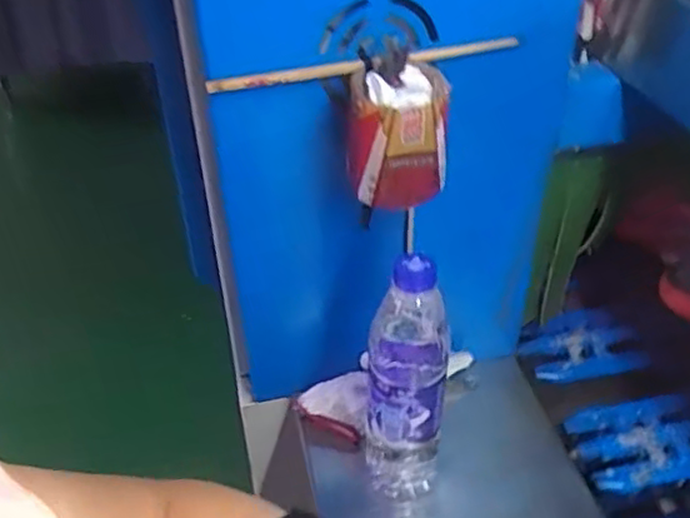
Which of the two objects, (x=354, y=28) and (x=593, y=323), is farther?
(x=593, y=323)

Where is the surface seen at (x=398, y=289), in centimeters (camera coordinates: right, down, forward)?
(3.9, 2.2, 51.3)

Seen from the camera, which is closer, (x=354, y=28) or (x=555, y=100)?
(x=354, y=28)

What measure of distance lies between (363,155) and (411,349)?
161 mm

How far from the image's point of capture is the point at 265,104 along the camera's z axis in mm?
527

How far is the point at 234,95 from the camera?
0.51 m

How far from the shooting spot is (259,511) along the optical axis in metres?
0.42

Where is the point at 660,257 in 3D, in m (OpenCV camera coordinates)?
(0.358, -0.002, 0.803)

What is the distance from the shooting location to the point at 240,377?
0.74 m

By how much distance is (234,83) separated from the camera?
50.1cm

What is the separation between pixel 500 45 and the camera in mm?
525

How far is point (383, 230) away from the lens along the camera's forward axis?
0.66 m

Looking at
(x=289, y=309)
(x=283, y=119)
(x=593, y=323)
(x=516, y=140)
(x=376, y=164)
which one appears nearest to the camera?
(x=376, y=164)

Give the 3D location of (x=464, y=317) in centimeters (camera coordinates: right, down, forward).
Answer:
(13.2, 6.4, 78.2)

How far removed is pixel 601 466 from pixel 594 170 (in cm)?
28.1

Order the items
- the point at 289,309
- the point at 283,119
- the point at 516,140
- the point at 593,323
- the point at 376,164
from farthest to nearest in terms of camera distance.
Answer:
1. the point at 593,323
2. the point at 289,309
3. the point at 516,140
4. the point at 283,119
5. the point at 376,164

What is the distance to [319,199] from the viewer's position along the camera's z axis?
63.4cm

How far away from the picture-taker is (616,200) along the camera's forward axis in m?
0.70

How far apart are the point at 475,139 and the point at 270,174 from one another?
0.19 meters

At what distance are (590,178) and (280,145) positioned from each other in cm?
30.1

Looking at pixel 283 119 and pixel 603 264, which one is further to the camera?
pixel 603 264

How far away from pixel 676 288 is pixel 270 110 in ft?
1.42

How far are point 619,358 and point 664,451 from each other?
0.13 metres
